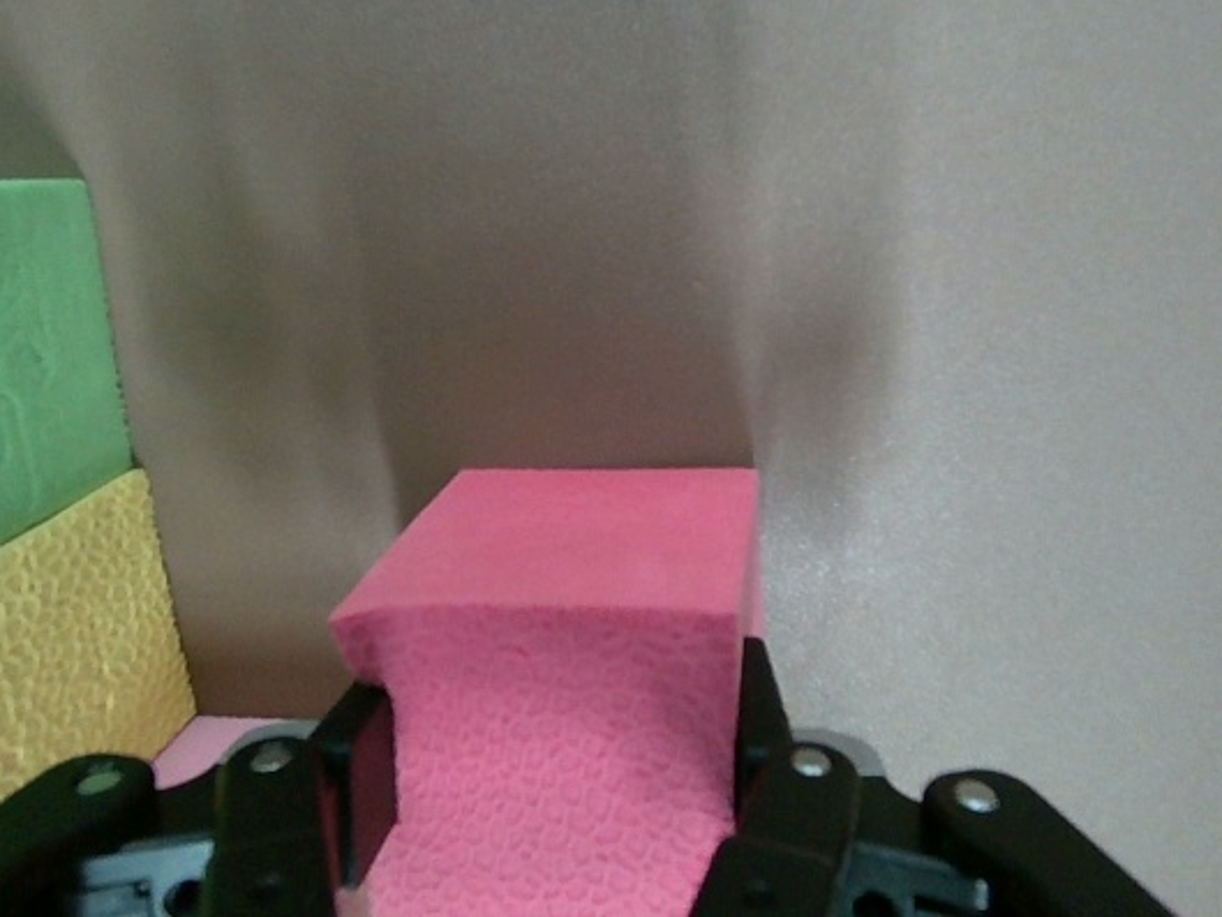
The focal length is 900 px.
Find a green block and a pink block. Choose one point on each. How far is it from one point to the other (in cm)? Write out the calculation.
Green block: at (5, 414), depth ≈ 15.3 cm
Pink block: at (548, 627), depth ≈ 12.1 cm
Gap across the image ≈ 10.0 cm
Depth gap = 15.3 - 12.1 = 3.2 cm
Total distance = sqrt(gap across the image^2 + depth gap^2) = sqrt(10.0^2 + 3.2^2) = 10.5 cm
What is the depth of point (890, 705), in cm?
18.7
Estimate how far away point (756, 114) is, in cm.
15.9
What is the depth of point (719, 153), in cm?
16.1
